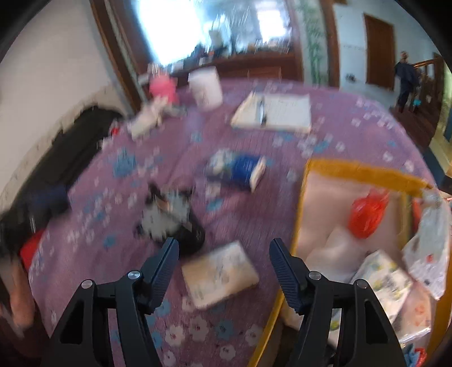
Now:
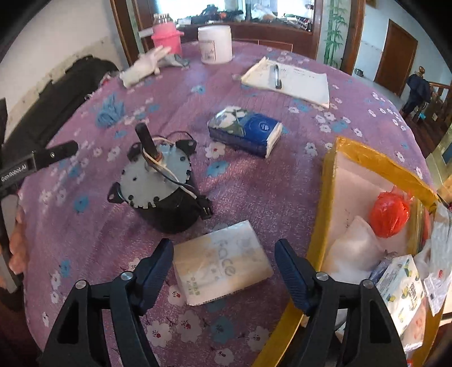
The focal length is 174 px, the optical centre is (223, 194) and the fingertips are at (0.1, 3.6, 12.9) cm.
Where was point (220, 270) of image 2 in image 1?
[218, 280]
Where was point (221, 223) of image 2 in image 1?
[219, 246]
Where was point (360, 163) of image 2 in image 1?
[335, 177]
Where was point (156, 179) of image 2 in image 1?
[167, 216]
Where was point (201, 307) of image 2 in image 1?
[207, 311]
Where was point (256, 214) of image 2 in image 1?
[246, 237]
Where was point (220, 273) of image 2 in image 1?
[218, 282]
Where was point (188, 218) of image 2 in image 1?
[193, 244]
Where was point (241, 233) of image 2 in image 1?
[233, 250]
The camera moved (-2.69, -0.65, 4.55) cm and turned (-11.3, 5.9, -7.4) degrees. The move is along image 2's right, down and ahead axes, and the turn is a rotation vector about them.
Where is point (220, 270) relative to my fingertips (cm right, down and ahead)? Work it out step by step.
Same point in image 1: (218, 280)
Lens distortion: too large to triangulate
Depth ≈ 11.3 cm
Right of the camera ≈ -0.2 cm
Down from the camera ≈ 5.3 cm
Offset = (right, down, depth) − fingertips = (-0.2, 5.3, 11.3) − (0.1, 3.6, 12.9) = (-0.3, 1.7, -1.6) cm
Would the fingertips close on that exact spot? maybe
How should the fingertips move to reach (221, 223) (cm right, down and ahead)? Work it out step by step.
Same point in image 1: (219, 246)
Lens distortion: small
With the camera's turn undone = (219, 246) rotated by (11.3, -5.9, 7.4) degrees = (197, 209)
Parallax in x = 197 − 221 = -24 px
Pixels from centre = 197 − 223 = -26 px
Depth = (focal length × move right − pixels from centre × move ahead) / parallax = (174 × (-2.69) − (-26) × 4.55) / (-24) = (-468.06 − (-118.3)) / (-24) = -349.76 / (-24) = 14.6 cm
Right of the camera = (x − centre x) × depth / focal length = (221 − 223) × 14.6 / 174 = -0.2 cm
Down from the camera = (y − centre y) × depth / focal length = (223 − 194) × 14.6 / 174 = 2.4 cm
Offset = (right, down, depth) − fingertips = (-0.2, 2.4, 14.6) − (0.1, 3.6, 12.9) = (-0.3, -1.2, 1.7) cm
Would the fingertips close on that exact spot? no
